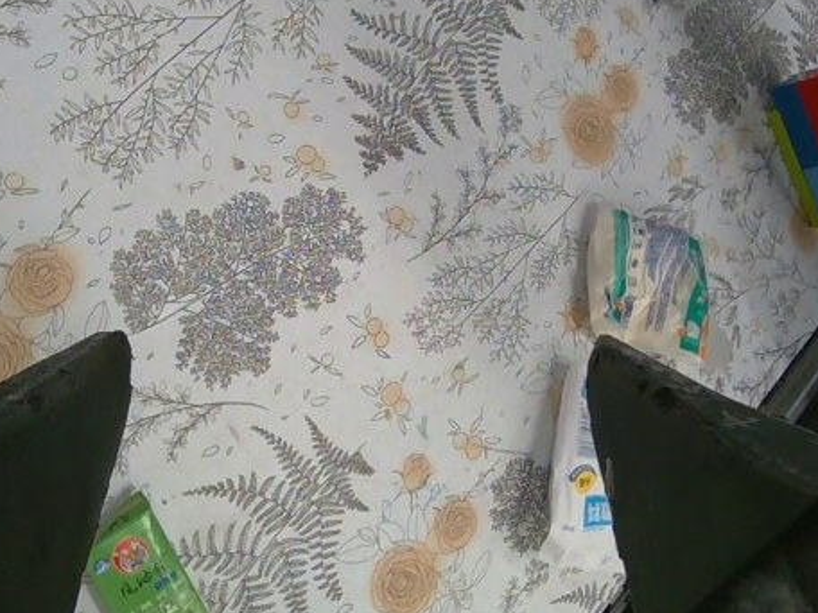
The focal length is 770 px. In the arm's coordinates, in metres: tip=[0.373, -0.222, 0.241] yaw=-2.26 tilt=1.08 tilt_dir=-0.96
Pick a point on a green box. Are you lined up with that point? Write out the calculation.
Green box: pixel (149, 599)
Spot straight below the gripper: (130, 355)
Error right in the image ≈ 0.010 m
Error up in the image ≈ -0.103 m
Image right, in the arm's axes = (cos(yaw), sin(yaw)) = (cos(-2.26), sin(-2.26)) = (-0.636, -0.772)
Image up, in the arm's axes = (-sin(yaw), cos(yaw)) = (0.772, -0.636)
Move = error right × image right + error up × image up = 0.010 × (-0.636, -0.772) + (-0.103) × (0.772, -0.636) = (-0.086, 0.058) m
Target = tip + move = (0.373, -0.222) + (-0.086, 0.058) = (0.287, -0.164) m
Distance to move = √((-0.086)² + 0.058²) = 0.104 m
Lined up (within 0.02 m)? 0.104 ≥ 0.02, so no
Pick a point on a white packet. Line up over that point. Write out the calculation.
White packet: pixel (578, 545)
Spot straight below the gripper: (130, 355)
Error right in the image ≈ 0.243 m
Error up in the image ≈ -0.102 m
Image right, in the arm's axes = (cos(yaw), sin(yaw)) = (cos(-2.26), sin(-2.26)) = (-0.636, -0.772)
Image up, in the arm's axes = (-sin(yaw), cos(yaw)) = (0.772, -0.636)
Move = error right × image right + error up × image up = 0.243 × (-0.636, -0.772) + (-0.102) × (0.772, -0.636) = (-0.233, -0.123) m
Target = tip + move = (0.373, -0.222) + (-0.233, -0.123) = (0.140, -0.345) m
Distance to move = √((-0.233)² + (-0.123)²) = 0.263 m
Lined up already (within 0.02 m)? 0.263 ≥ 0.02, so no
